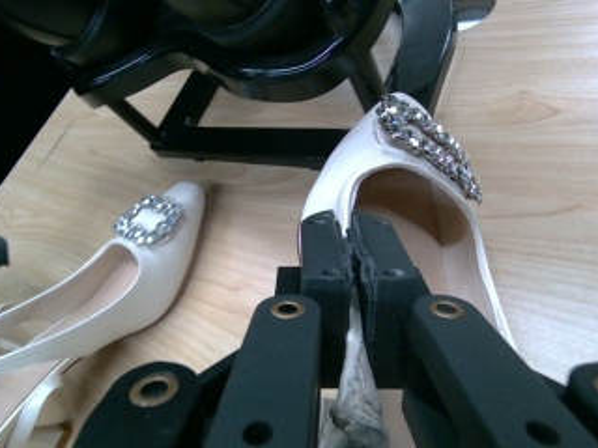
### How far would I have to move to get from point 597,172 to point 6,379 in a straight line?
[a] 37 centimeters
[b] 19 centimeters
a

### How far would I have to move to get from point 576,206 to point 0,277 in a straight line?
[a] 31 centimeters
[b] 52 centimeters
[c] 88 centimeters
b

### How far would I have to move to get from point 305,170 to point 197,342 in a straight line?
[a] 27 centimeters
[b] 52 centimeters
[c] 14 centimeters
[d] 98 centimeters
c

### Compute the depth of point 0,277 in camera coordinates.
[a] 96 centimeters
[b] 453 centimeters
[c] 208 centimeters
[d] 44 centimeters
d

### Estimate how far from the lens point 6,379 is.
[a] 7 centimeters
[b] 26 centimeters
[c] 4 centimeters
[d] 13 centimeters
b

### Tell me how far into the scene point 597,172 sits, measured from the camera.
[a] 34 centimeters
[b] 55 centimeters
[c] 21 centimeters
c

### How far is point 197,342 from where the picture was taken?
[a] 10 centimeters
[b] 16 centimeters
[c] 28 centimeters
c

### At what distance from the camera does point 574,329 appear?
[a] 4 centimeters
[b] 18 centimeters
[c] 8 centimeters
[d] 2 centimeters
b

